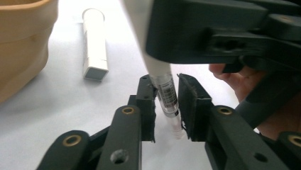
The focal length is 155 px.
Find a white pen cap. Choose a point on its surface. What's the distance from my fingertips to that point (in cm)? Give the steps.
Where the fingertips would meet: pixel (164, 87), depth ≈ 11.2 cm
White pen cap: pixel (94, 44), depth ≈ 15.7 cm
Ahead = object depth − fingertip depth = 15.7 − 11.2 = 4.5 cm
Right of the fingertips ≈ -6.6 cm
Down from the fingertips ≈ -4.4 cm
Distance = √(ahead² + right² + down²) = √(4.5² + (-6.6)² + (-4.4)²) = 9.1 cm
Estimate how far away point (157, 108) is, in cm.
18.7
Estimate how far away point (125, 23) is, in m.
0.256
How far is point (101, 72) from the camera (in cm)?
14.8
